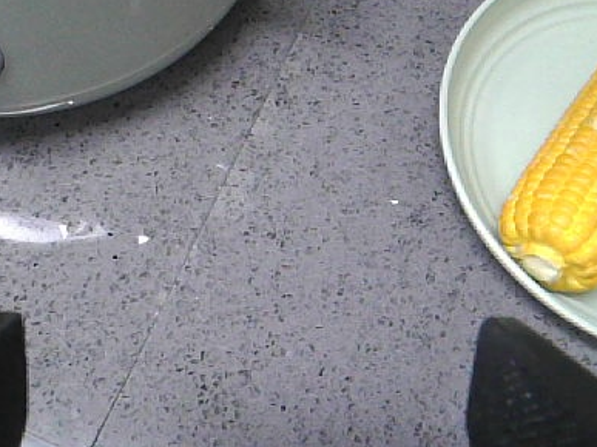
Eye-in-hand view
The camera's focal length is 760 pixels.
**Question:** Is the spot at (542, 427) less than 5.6 cm from the camera?
**Answer:** nope

**Question:** I want to know how far the spot at (252, 427) is from the camera. Use cm. Leave out the unit.
**Answer:** 30.1

**Question:** How far away does the spot at (84, 151) sit from the point where this was shot? Use cm. Leave out the unit.
**Answer:** 34.0

**Question:** i need the depth for the spot at (230, 332)
Use cm. Leave out the unit.
**Answer:** 31.4

**Question:** What's the camera's distance to the spot at (421, 372)? Use cm. Leave out the unit.
**Answer:** 31.2

**Question:** What's the depth to the spot at (187, 258)? Use cm. Leave out the unit.
**Answer:** 32.5

**Question:** Check whether the distance from the camera to the spot at (0, 265) is below 20 cm.
**Answer:** nope

